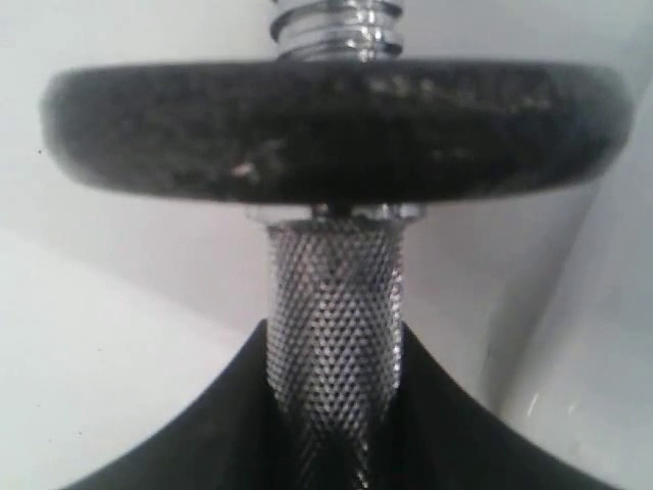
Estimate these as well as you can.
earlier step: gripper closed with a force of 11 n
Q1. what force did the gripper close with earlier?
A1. 11 n

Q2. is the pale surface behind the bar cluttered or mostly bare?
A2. mostly bare

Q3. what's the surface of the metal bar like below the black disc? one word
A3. knurled

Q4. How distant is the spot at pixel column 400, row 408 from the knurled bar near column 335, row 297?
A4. roughly 2.4 centimetres

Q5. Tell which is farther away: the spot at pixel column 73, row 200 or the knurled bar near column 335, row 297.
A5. the spot at pixel column 73, row 200

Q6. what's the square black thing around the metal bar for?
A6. the black thing around the bar is round, not square, and the photo doesn't show what it's for.

